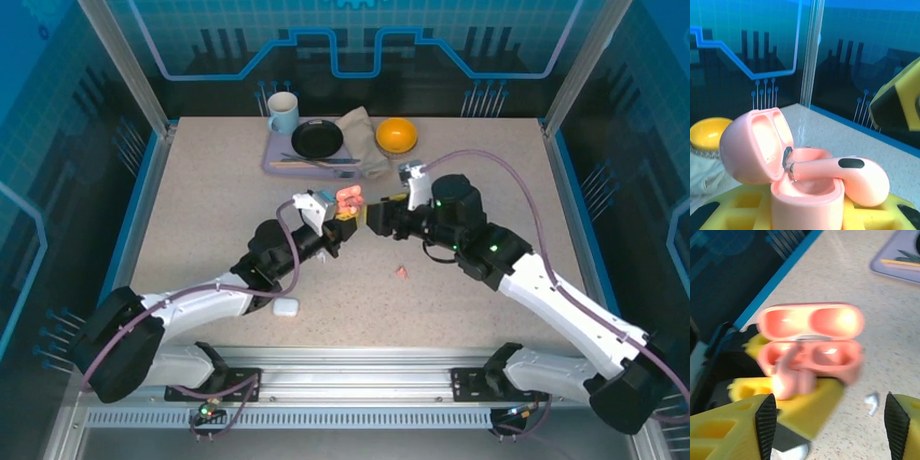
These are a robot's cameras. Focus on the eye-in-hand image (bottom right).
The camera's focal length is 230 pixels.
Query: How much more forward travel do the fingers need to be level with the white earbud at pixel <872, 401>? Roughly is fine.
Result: 21 centimetres in the pointing direction.
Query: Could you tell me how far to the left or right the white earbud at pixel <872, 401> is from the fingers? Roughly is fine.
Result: Just about 7 centimetres to the right.
